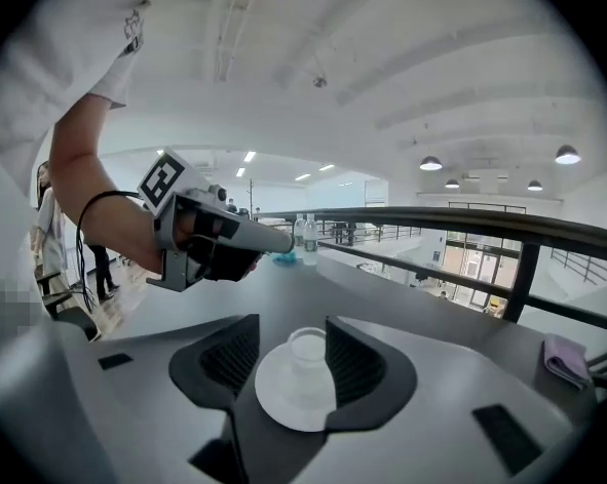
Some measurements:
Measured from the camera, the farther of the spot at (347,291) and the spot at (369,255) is the spot at (369,255).
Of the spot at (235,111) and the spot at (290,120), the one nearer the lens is the spot at (235,111).
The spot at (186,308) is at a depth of 36 cm.
